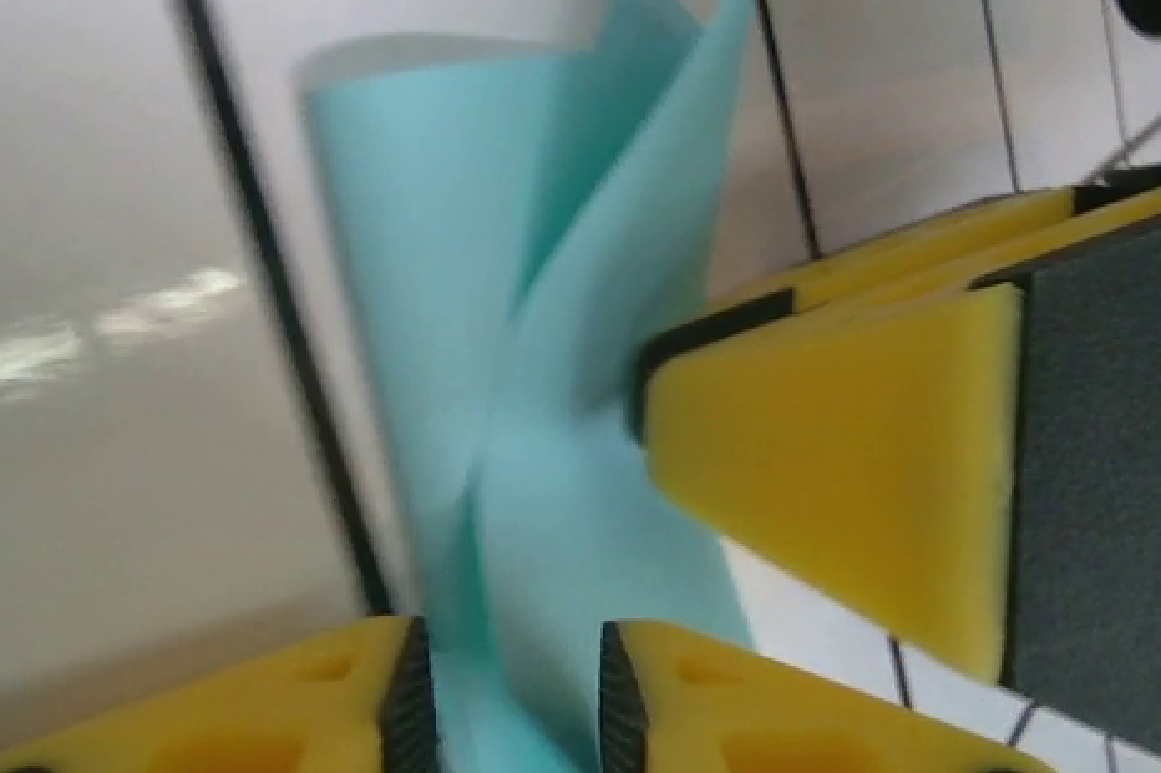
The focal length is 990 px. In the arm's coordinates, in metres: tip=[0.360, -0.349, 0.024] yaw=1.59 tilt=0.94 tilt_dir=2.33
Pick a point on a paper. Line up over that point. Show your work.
Paper: pixel (524, 200)
Spot straight below the gripper: (420, 640)
Gap right in the picture ≈ 0.014 m
Gap up in the picture ≈ 0.049 m
Picture right, in the arm's axes = (cos(yaw), sin(yaw)) = (cos(1.59), sin(1.59)) = (-0.019, 1.000)
Picture up, in the arm's axes = (-sin(yaw), cos(yaw)) = (-1.000, -0.019)
Move = gap right * picture right + gap up * picture up = 0.014 * (-0.019, 1.000) + 0.049 * (-1.000, -0.019) = (-0.049, 0.013) m
Goal = tip + move = (0.360, -0.349) + (-0.049, 0.013) = (0.311, -0.336) m
Length of the move = sqrt((-0.049)^2 + 0.013^2) = 0.051 m
Lined up already (within 0.02 m)? 0.051 >= 0.02, so no
